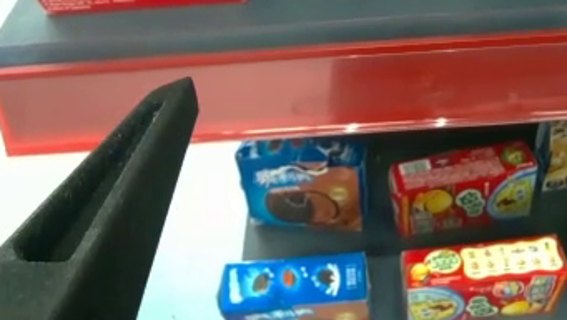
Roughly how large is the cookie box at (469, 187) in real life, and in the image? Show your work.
Real size ≈ 14.3 cm
Edge pixels: (393, 200), (536, 177)
Size in pixels = √((536 - 393)² + (200 - 177)²) = 145 px
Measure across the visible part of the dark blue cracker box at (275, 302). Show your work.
Real size ≈ 12.7 cm
Edge pixels: (220, 307), (366, 295)
Size in pixels = √((366 - 220)² + (307 - 295)²) = 146 px
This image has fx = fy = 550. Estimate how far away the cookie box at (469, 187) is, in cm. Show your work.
Distance from the camera = focal length × real size / size in pixels = 550 × 14.3 / 145 = 54.2 cm
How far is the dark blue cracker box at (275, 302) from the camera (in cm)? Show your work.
Distance from the camera = focal length × real size / size in pixels = 550 × 12.7 / 146 = 47.8 cm
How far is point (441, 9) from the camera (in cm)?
22.5
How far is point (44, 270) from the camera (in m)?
0.077
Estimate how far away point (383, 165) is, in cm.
58.9
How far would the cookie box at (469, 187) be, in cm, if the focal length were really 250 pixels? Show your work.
Distance from the camera = focal length × real size / size in pixels = 250 × 14.3 / 145 = 24.7 cm
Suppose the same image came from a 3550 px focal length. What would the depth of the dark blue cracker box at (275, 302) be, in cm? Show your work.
Distance from the camera = focal length × real size / size in pixels = 3550 × 12.7 / 146 = 308.8 cm
